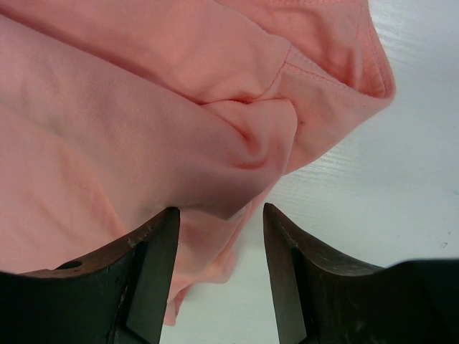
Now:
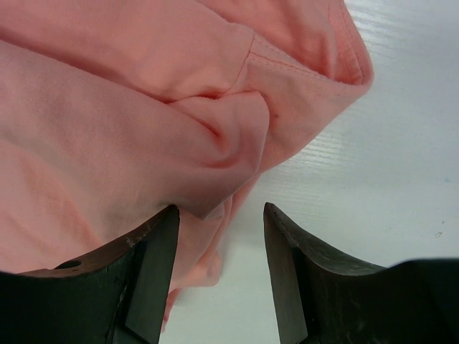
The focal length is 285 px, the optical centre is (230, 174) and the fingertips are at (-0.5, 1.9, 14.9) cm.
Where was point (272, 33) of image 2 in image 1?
[304, 45]
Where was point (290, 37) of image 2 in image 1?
[319, 50]
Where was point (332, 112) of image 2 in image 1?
[355, 122]
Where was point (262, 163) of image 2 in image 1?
[287, 167]
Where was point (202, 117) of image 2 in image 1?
[234, 120]
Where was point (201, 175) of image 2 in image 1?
[231, 175]
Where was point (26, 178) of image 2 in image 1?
[60, 168]
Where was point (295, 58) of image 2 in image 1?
[325, 70]
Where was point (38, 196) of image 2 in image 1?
[70, 185]
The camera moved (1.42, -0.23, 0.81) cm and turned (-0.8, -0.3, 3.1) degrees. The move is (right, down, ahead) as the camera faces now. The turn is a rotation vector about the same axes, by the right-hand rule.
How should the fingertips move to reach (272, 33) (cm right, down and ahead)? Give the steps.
Same point in image 1: (304, 45)
Lens distortion: small
Without the rotation = (304, 45) rotated by (0.8, 0.3, -3.1) degrees = (299, 36)
Shift in x = 299 - 272 = 27 px
Pixels from centre = 299 - 230 = 69 px
Depth = (focal length * move right - pixels from centre * move ahead) / shift = (285 * 1.42 - 69 * 0.81) / 27 = (404.7 - 55.89) / 27 = 348.81 / 27 = 12.9 cm
Right of the camera = (x - centre x) * depth / focal length = (272 - 230) * 12.9 / 285 = 1.9 cm
Down from the camera = (y - centre y) * depth / focal length = (33 - 174) * 12.9 / 285 = -6.4 cm
From the fingertips = (right, down, depth) - fingertips = (1.9, -6.4, 12.9) - (-0.5, 1.9, 14.9) = (2.4, -8.3, -2.0) cm
Would the fingertips close on that exact spot? no
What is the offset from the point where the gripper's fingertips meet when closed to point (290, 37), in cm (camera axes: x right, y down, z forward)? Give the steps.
Same point in image 1: (319, 50)
Lens distortion: small
Without the rotation = (319, 50) rotated by (0.8, 0.3, -3.1) degrees = (314, 40)
Shift in x = 314 - 290 = 24 px
Pixels from centre = 314 - 230 = 84 px
Depth = (focal length * move right - pixels from centre * move ahead) / shift = (285 * 1.42 - 84 * 0.81) / 24 = (404.7 - 68.04) / 24 = 336.66 / 24 = 14.0 cm
Right of the camera = (x - centre x) * depth / focal length = (290 - 230) * 14.0 / 285 = 2.9 cm
Down from the camera = (y - centre y) * depth / focal length = (37 - 174) * 14.0 / 285 = -6.7 cm
From the fingertips = (right, down, depth) - fingertips = (2.9, -6.7, 14.0) - (-0.5, 1.9, 14.9) = (3.4, -8.6, -0.9) cm
Would the fingertips close on that exact spot? no
